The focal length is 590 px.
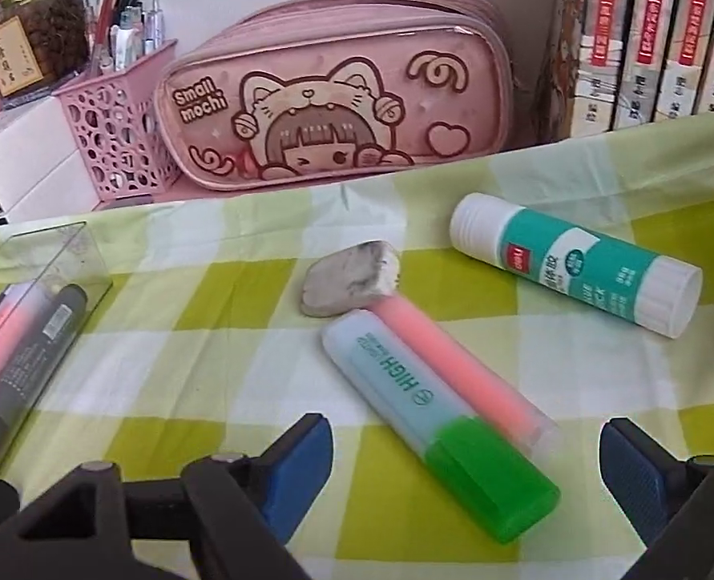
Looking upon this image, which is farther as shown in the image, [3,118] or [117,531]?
[3,118]

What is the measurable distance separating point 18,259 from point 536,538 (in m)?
0.370

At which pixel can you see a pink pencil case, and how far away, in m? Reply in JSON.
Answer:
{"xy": [339, 108], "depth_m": 0.340}

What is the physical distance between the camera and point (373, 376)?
8.50 inches

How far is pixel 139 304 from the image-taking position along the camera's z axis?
1.038ft

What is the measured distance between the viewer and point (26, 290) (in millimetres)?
295

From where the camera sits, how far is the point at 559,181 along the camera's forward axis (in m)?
0.254

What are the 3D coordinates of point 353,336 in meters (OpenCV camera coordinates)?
(-0.001, 0.018, 0.231)

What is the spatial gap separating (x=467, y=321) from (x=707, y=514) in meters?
0.179

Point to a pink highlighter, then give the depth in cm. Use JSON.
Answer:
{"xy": [459, 366], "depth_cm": 20.7}

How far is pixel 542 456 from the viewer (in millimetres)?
184

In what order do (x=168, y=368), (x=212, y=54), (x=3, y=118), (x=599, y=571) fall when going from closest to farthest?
(x=599, y=571), (x=168, y=368), (x=212, y=54), (x=3, y=118)

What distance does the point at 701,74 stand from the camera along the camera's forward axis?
207mm

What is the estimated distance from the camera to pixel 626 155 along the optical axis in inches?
9.11

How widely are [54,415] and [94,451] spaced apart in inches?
1.65

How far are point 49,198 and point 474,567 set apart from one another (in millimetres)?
386

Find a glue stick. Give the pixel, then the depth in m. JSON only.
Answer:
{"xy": [575, 274], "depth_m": 0.224}

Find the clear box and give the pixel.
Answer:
[18,254]

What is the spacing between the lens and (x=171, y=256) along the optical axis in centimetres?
34.8

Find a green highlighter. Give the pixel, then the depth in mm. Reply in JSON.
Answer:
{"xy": [443, 422], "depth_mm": 189}

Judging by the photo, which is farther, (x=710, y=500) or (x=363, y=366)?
(x=363, y=366)

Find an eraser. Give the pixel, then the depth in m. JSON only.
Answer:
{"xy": [351, 278], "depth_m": 0.248}

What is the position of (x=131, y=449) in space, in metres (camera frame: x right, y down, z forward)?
(-0.095, 0.065, 0.230)
